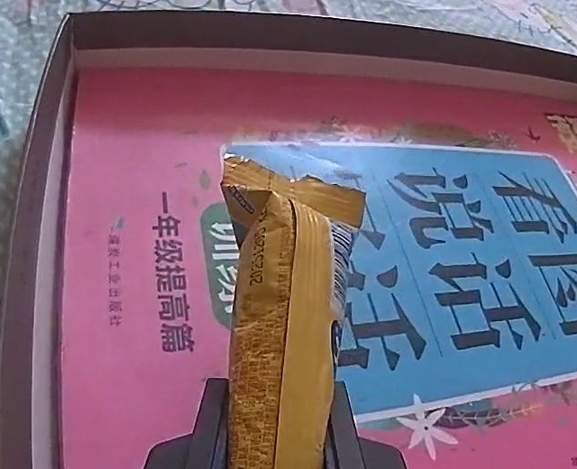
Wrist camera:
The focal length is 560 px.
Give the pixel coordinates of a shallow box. x=41, y=195
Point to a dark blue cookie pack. No dark blue cookie pack in this image
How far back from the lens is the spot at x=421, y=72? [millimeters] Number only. 266
